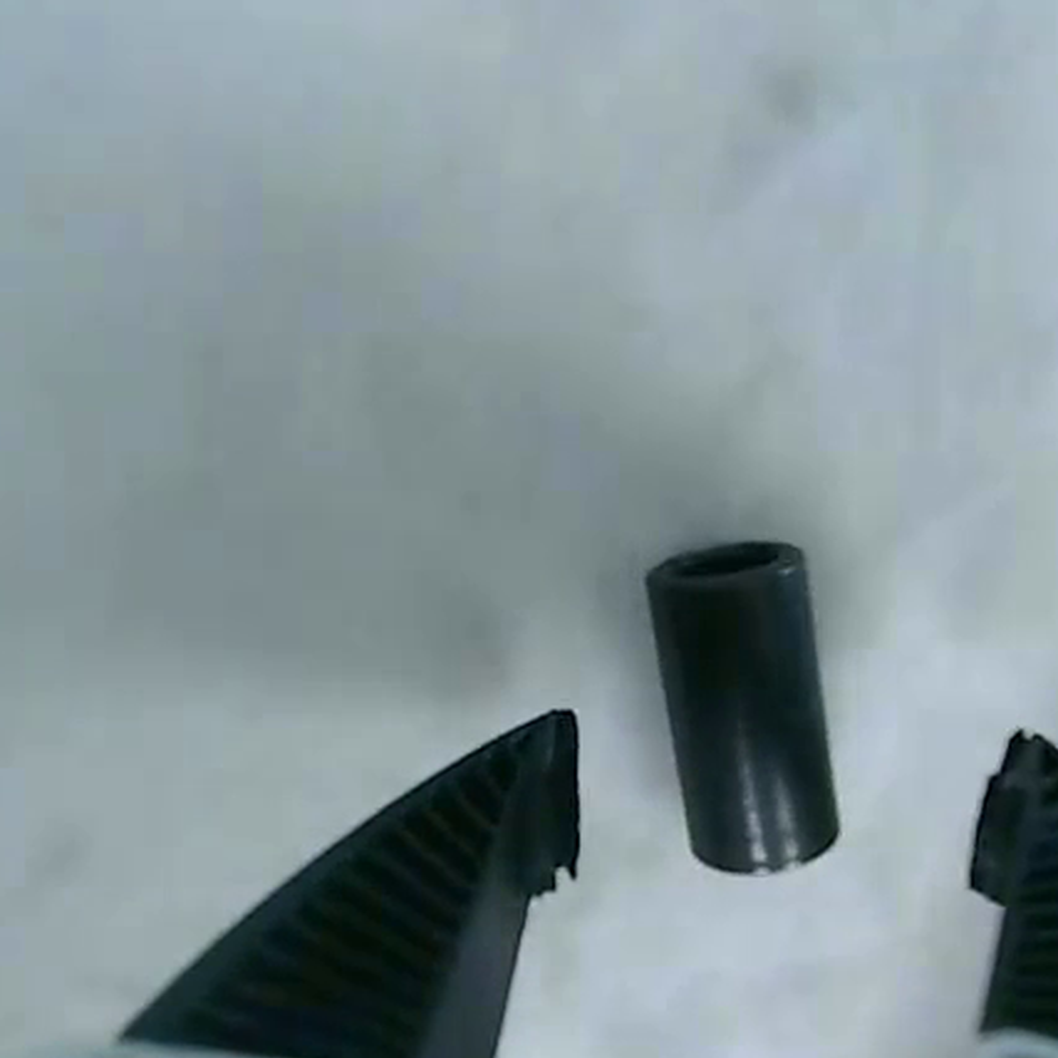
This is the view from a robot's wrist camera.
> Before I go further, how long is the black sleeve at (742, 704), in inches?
Approx. 1.5 inches.
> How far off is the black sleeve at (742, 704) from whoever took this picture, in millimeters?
Approx. 123 millimeters.
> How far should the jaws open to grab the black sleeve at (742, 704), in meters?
Approx. 0.018 meters.
